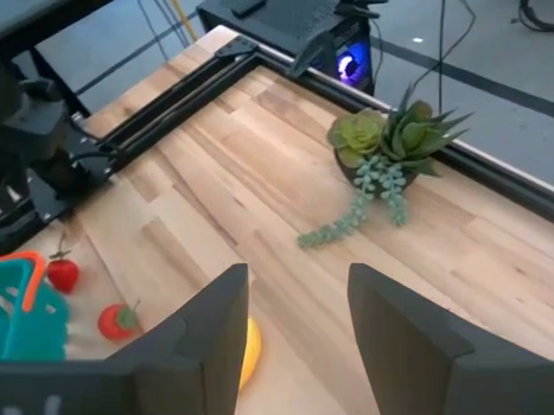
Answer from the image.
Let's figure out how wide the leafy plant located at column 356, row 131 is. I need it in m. roughly 0.061 m
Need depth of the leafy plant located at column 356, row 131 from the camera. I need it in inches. roughly 16.3 in
